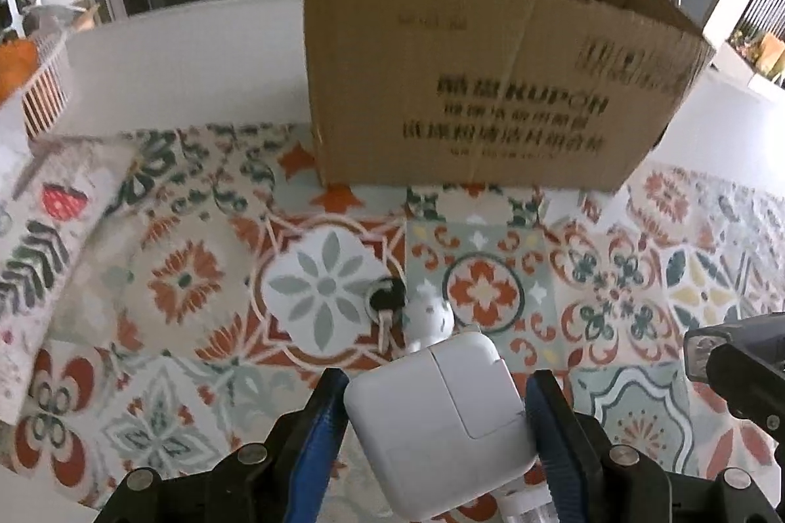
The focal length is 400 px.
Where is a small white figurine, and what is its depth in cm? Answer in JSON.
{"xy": [428, 321], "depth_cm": 19.9}
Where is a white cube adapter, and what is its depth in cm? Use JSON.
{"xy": [440, 424], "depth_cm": 9.7}
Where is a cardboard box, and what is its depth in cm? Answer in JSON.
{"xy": [468, 51], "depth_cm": 17.4}
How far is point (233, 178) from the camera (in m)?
0.26
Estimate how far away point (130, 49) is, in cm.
33.3
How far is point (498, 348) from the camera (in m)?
0.22
